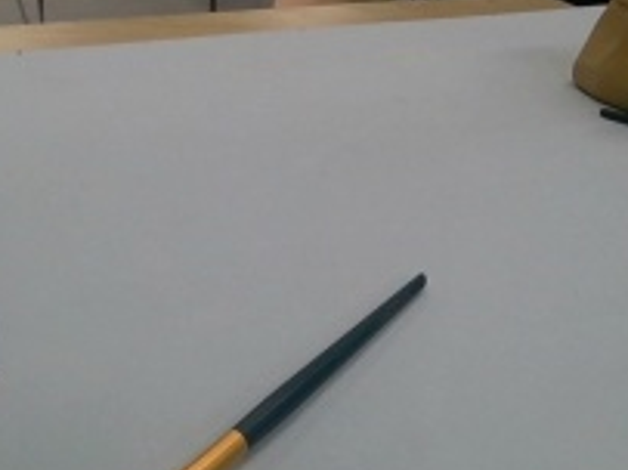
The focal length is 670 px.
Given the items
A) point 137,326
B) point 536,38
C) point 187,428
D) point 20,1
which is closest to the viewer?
point 187,428

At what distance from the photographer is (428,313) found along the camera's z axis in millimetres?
251

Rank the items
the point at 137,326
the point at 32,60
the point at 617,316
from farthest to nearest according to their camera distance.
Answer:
the point at 32,60 > the point at 617,316 > the point at 137,326

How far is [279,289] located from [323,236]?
4.2cm

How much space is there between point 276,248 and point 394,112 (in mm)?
160

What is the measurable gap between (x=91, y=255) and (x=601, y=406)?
0.182 metres

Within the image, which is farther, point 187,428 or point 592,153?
point 592,153

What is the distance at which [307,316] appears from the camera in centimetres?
23.5

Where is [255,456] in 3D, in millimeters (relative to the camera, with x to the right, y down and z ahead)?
(-17, 61, 185)

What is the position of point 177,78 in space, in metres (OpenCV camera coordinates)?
(-0.079, -0.090, 0.382)

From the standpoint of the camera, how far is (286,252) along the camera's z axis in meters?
0.265

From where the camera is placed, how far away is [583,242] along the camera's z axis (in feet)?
1.024

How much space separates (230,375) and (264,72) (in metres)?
0.248

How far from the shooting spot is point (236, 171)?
308 millimetres

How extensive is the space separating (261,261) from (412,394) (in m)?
0.077

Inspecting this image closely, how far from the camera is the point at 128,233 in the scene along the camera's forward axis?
0.837ft

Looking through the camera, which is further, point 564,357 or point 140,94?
point 140,94

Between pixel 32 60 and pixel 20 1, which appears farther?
pixel 20 1

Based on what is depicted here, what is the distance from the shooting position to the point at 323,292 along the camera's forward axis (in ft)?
0.816

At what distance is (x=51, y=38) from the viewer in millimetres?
450

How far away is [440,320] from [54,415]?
137 mm

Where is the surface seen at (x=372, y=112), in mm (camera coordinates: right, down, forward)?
(32, -69, 387)

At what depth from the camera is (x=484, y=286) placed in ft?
0.891
